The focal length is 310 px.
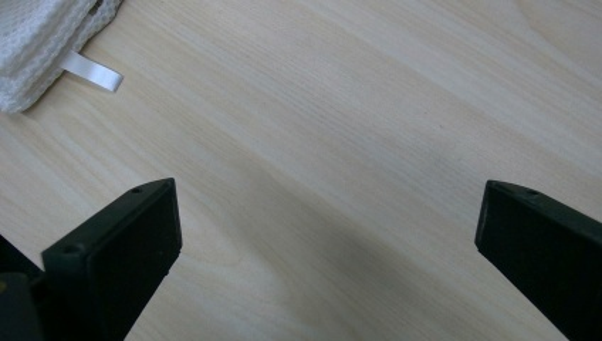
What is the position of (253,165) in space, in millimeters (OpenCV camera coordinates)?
(-24, -3, 158)

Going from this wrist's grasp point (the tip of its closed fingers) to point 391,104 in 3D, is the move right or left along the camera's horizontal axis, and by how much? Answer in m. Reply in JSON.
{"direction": "right", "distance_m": 0.038}

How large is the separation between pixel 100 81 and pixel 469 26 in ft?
0.66

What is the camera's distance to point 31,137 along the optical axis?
0.17 m

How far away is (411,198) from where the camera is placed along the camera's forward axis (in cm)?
14.9

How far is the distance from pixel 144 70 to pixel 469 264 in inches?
7.68

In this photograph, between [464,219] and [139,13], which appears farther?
[139,13]

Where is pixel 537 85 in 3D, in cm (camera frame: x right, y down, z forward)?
(12.0, -4.3, 15.4)

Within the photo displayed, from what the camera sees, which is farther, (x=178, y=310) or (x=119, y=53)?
(x=119, y=53)

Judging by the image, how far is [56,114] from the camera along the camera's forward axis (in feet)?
0.56

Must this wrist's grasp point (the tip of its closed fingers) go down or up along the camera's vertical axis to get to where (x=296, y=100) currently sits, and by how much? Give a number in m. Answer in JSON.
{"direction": "up", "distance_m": 0.046}

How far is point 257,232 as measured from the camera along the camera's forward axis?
5.98 inches

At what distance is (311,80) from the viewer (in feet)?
0.54

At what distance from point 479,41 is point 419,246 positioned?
0.363ft

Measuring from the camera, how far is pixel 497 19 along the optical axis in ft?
0.53

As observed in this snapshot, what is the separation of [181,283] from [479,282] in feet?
0.46

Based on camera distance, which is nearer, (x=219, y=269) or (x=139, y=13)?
(x=219, y=269)

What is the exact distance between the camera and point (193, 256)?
15.2 centimetres

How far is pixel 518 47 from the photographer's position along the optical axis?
6.22 inches

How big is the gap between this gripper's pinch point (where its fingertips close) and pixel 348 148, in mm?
50

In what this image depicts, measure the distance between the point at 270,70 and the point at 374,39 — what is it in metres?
0.06

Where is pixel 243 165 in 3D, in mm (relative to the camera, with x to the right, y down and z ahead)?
(-29, -3, 158)

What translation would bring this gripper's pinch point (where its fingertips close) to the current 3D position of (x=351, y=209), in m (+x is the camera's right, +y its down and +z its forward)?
(0.016, 0.010, 0.038)

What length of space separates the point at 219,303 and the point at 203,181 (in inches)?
2.37

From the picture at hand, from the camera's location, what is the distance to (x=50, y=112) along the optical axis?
0.17 metres
